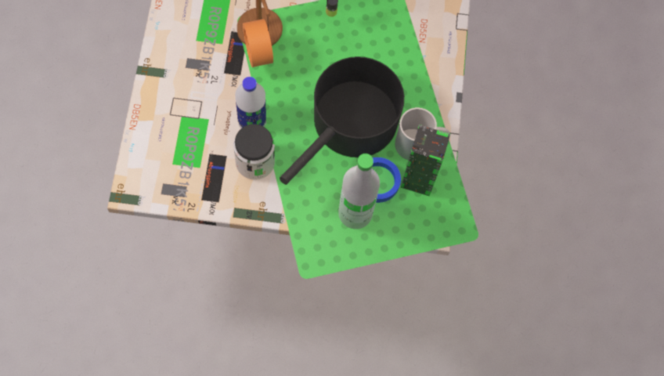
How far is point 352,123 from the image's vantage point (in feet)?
7.61

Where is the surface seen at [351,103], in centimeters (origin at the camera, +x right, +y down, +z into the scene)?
(4.6, -19.4, 233.6)

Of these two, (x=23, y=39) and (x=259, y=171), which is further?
(x=23, y=39)

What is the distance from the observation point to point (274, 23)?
2.39m

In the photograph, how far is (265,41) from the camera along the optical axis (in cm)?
222.8

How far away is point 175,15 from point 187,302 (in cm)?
83.9

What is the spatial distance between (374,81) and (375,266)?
2.352 feet

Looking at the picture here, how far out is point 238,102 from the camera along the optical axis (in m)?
2.18

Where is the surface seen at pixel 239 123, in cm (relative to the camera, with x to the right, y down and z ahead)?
(-21.0, -14.6, 228.8)

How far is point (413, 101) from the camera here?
92.50 inches

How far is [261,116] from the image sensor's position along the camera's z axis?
2.24 m

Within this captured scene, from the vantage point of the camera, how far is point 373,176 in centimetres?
203.9

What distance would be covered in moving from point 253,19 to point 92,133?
826mm

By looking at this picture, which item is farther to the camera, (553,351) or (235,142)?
(553,351)

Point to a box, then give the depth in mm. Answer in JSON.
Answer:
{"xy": [425, 160], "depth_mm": 2095}

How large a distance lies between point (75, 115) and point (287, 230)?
1.07 metres

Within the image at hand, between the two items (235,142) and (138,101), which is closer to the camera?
(235,142)

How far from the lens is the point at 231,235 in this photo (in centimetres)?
289.4
